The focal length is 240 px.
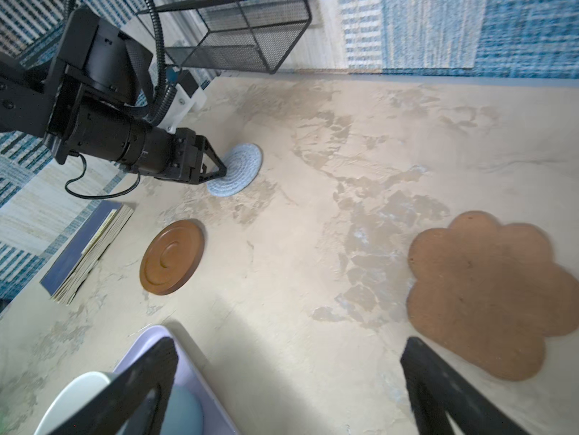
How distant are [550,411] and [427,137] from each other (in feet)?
0.830

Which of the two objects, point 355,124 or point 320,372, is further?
point 355,124

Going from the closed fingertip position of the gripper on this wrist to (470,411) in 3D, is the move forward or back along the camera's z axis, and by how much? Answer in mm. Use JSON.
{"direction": "back", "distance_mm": 33}

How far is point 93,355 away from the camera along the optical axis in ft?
1.125

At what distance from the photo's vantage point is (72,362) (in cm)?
35.1

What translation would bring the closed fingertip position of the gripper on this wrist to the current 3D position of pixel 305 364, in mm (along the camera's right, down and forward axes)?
(16, 80, 137)

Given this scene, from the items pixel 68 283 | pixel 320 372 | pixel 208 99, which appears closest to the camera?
pixel 320 372

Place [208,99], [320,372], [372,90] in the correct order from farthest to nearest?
[208,99] → [372,90] → [320,372]

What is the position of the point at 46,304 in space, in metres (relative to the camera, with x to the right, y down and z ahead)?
(-0.443, 0.148, 0.447)

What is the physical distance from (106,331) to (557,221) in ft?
1.761

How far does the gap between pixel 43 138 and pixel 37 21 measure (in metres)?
0.418

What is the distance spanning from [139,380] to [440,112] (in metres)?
0.380

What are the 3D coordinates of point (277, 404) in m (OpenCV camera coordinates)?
(-0.011, 0.159, 0.225)

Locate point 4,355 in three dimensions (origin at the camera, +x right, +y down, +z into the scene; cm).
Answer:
(-48.8, 22.0, 42.1)

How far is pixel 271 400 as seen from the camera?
0.751 ft

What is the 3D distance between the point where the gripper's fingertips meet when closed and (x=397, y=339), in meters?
0.159

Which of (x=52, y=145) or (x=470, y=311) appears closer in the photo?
(x=470, y=311)

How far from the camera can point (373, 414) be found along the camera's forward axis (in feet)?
0.643

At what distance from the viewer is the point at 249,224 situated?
348 millimetres

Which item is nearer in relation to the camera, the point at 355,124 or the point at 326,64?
the point at 355,124

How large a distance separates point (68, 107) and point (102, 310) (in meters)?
0.286

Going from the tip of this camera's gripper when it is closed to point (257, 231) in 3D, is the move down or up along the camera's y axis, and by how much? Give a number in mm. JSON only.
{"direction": "up", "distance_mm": 32}

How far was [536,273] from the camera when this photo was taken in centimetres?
19.5

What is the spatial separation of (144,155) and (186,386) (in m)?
0.251

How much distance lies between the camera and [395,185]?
28.7cm

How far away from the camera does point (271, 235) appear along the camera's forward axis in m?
0.321

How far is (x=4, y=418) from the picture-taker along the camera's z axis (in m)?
0.349
